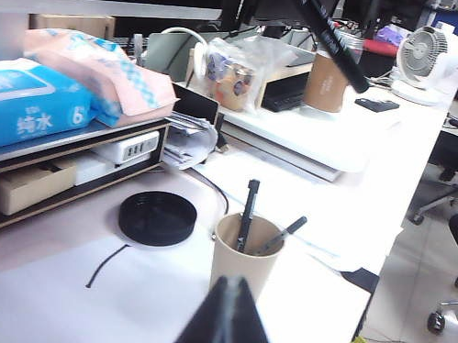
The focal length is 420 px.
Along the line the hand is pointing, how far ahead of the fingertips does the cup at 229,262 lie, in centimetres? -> 22.4
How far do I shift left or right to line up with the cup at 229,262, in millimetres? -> 37 to the left
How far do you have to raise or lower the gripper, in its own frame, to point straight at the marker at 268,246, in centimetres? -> 25.1 down
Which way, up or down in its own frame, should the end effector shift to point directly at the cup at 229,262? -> down
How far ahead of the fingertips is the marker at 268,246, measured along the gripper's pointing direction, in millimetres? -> 262
